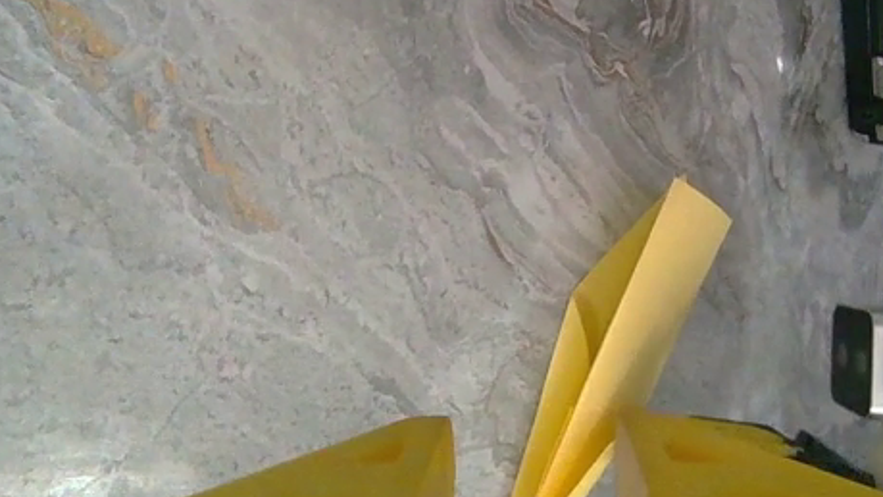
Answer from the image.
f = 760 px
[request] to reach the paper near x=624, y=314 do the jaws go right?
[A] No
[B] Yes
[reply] B
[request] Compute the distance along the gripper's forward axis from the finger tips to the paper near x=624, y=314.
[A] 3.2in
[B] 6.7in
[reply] B
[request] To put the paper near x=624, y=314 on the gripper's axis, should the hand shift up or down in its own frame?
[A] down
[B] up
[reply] A
